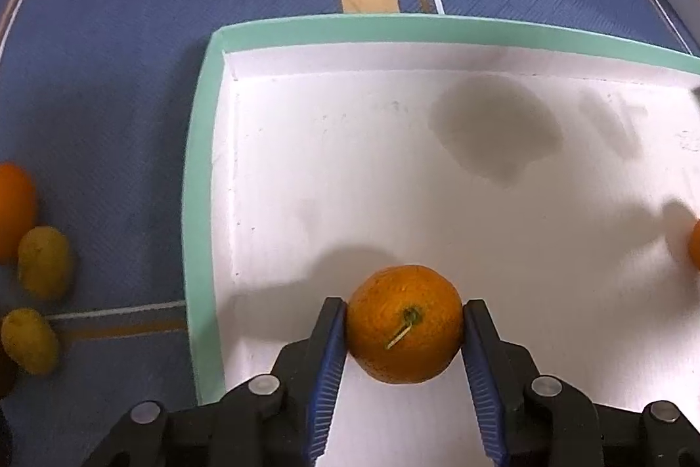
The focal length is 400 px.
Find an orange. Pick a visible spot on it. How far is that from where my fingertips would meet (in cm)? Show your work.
Where the fingertips would meet: at (398, 307), depth ~ 13.1 cm
Orange: at (406, 314), depth ~ 10.5 cm
Ahead = object depth - fingertip depth = 10.5 - 13.1 = -2.6 cm
Right of the fingertips ~ 0.2 cm
Down from the fingertips ~ -0.5 cm
Distance = sqrt(ahead**2 + right**2 + down**2) = sqrt((-2.6)**2 + 0.2**2 + (-0.5)**2) = 2.7 cm
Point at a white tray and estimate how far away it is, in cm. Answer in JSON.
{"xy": [544, 165], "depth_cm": 16.5}
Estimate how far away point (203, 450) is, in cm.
6.1
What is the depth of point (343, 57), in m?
0.151
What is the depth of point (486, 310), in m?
0.108
